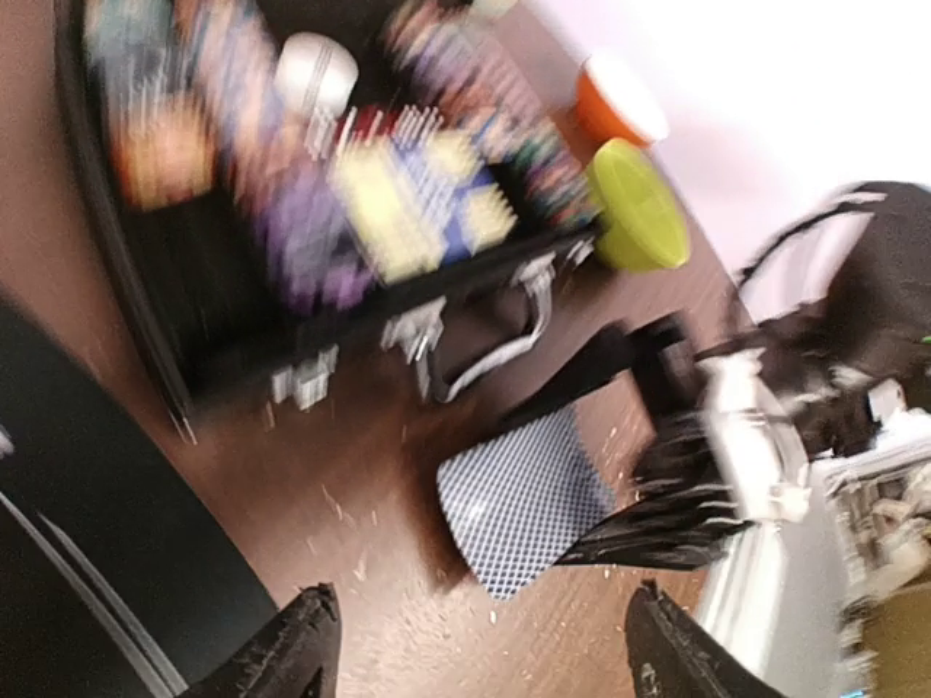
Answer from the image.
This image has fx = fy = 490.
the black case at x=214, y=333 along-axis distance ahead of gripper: 0.09 meters.
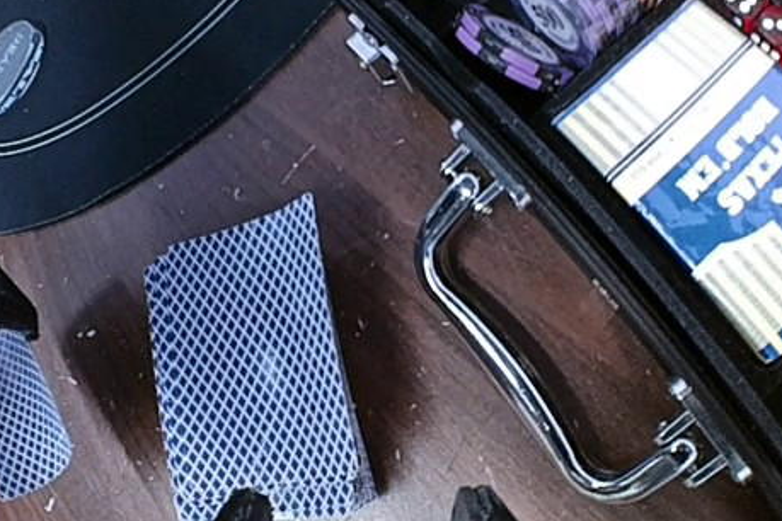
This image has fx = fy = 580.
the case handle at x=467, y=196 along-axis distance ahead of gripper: 0.09 meters.
